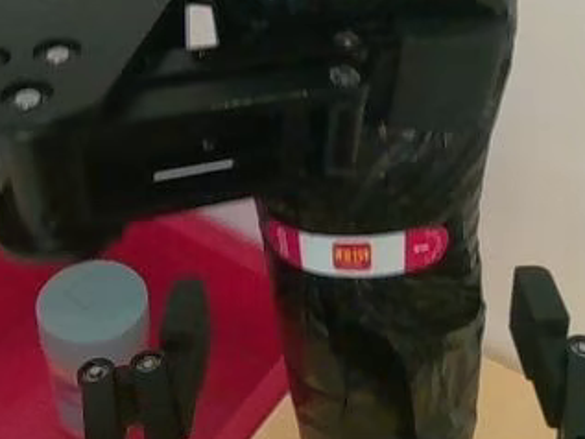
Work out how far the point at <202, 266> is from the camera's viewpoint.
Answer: about 411 mm
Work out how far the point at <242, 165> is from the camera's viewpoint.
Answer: about 120 mm
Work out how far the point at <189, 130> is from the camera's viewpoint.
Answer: about 111 mm
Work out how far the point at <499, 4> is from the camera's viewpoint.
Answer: about 120 mm
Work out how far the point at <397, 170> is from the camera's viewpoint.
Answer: about 119 mm
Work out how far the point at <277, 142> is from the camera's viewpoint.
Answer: about 118 mm
